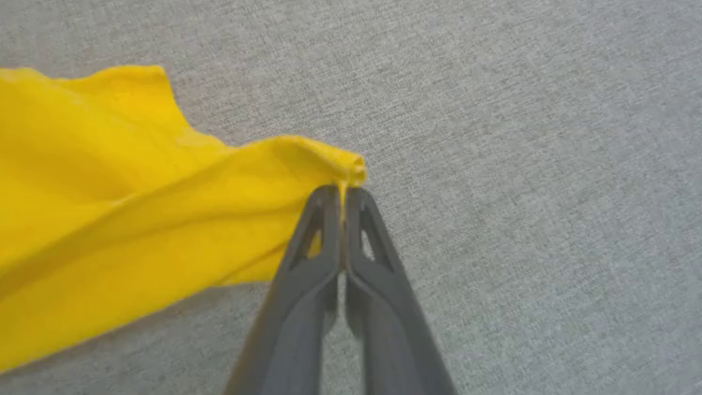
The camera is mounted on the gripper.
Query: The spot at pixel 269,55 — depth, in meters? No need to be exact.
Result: 0.16 m
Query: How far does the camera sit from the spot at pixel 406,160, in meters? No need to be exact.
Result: 0.16 m
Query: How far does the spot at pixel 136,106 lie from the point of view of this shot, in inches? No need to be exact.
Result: 6 in
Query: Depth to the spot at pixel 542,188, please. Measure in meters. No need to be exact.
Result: 0.16 m
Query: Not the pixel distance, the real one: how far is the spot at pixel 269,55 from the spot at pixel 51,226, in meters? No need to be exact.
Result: 0.09 m
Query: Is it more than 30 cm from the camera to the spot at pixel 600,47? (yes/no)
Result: no
